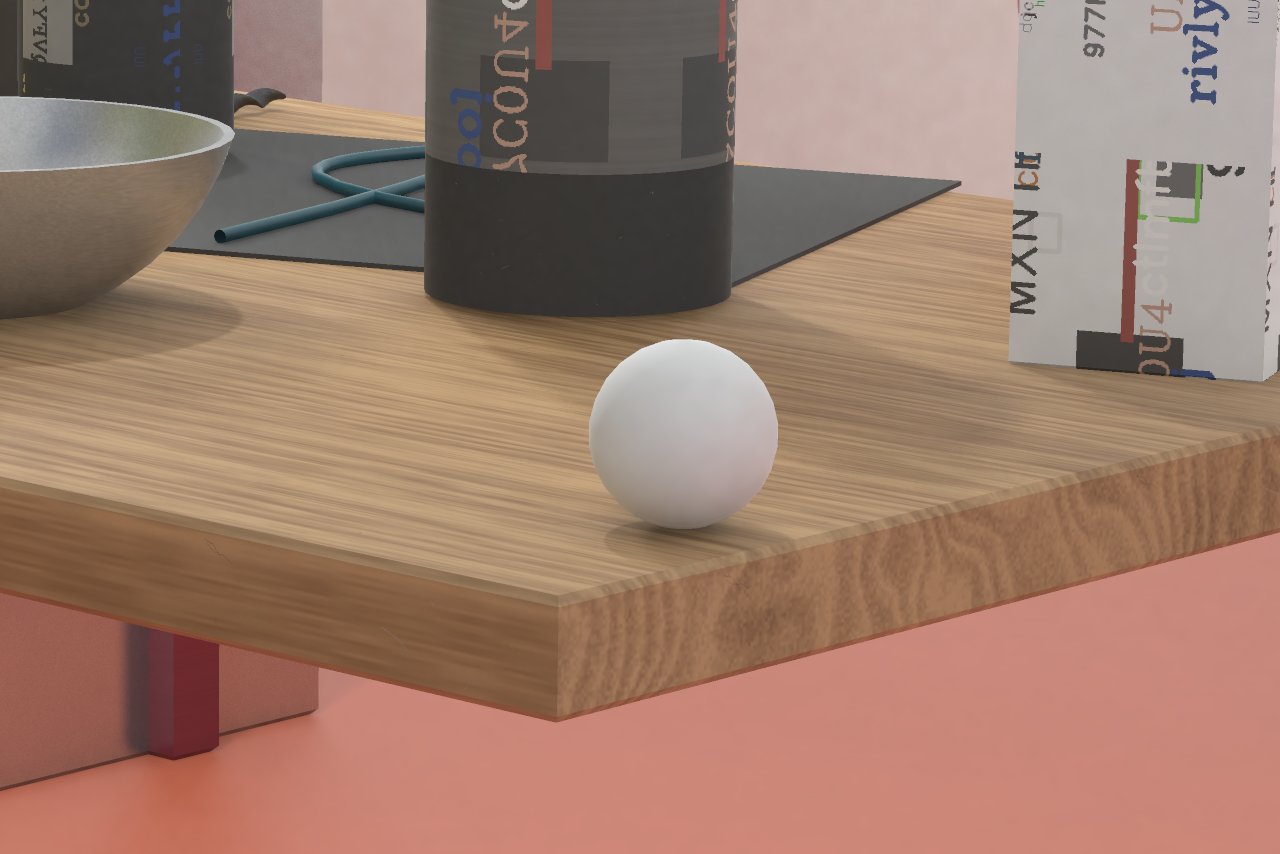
The photo places the ball at pixel column 683, row 434 at a depth of 1.23m.
Seen from the camera, the surface at column 88, row 121 lies at a depth of 1.60m.
The z-distance from the camera to the surface at column 759, row 675 is 3.92m.
The surface at column 1129, row 62 has a depth from the camera of 1.44m.
From the camera's viewpoint, the farther of the surface at column 303, row 503 and the surface at column 7, row 817 is the surface at column 7, row 817.
In this image, the depth of the surface at column 1178, row 111 is roughly 1.44m.
Measured in 3D, the distance from the ball at pixel column 683, row 434 to the surface at column 303, row 503 is 0.10m.
Relative to the camera, the surface at column 1232, row 322 sits at a depth of 1.45m.
